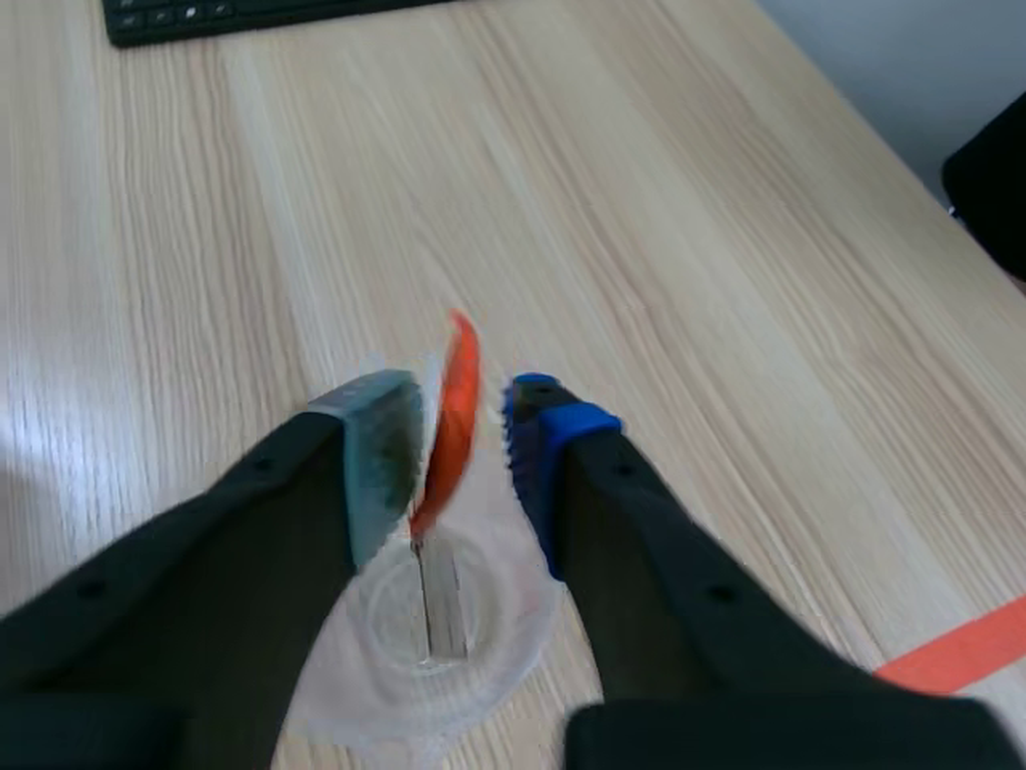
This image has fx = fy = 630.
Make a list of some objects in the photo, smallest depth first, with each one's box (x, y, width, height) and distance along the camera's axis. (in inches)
clear plastic cup: [290, 452, 268, 316], 9.9 in
red tape strip: [875, 595, 151, 100], 10.7 in
black object: [943, 93, 83, 188], 18.3 in

